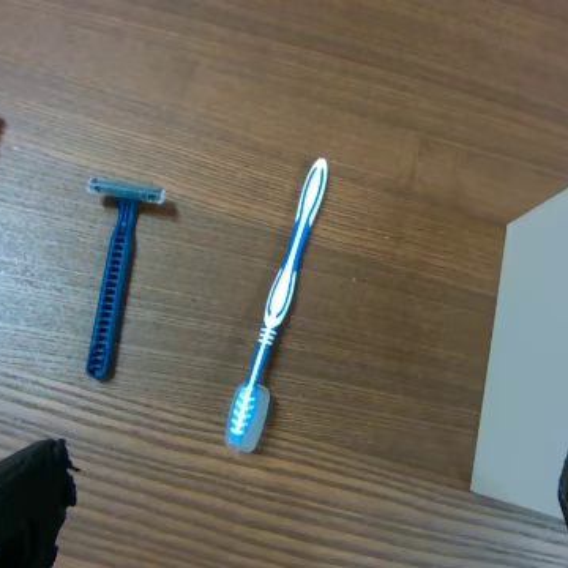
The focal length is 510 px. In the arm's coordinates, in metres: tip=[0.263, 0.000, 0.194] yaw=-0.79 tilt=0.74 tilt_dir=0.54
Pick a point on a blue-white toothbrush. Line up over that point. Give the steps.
Blue-white toothbrush: pixel (248, 411)
Spot straight below the gripper: (241, 435)
Gap right in the image ≈ 0.003 m
Gap up in the image ≈ 0.013 m
Image right, in the arm's axes = (cos(yaw), sin(yaw)) = (cos(-0.79), sin(-0.79)) = (0.704, -0.710)
Image up, in the arm's axes = (-sin(yaw), cos(yaw)) = (0.710, 0.704)
Move = gap right × image right + gap up × image up = 0.003 × (0.704, -0.710) + 0.013 × (0.710, 0.704) = (0.011, 0.007) m
Target = tip + move = (0.263, 0.000) + (0.011, 0.007) = (0.274, 0.007) m
Length of the move = √(0.011² + 0.007²) = 0.013 m
Lined up before moving (within 0.02 m)? 0.013 < 0.02, so yes
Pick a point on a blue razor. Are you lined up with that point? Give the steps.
Blue razor: pixel (133, 194)
Spot straight below the gripper: (241, 435)
Gap right in the image ≈ -0.068 m
Gap up in the image ≈ 0.133 m
Image right, in the arm's axes = (cos(yaw), sin(yaw)) = (cos(-0.79), sin(-0.79)) = (0.704, -0.710)
Image up, in the arm's axes = (-sin(yaw), cos(yaw)) = (0.710, 0.704)
Move = gap right × image right + gap up × image up = -0.068 × (0.704, -0.710) + 0.133 × (0.710, 0.704) = (0.047, 0.142) m
Target = tip + move = (0.263, 0.000) + (0.047, 0.142) = (0.310, 0.142) m
Length of the move = √(0.047² + 0.142²) = 0.150 m
Lined up (within 0.02 m)? 0.150 ≥ 0.02, so no
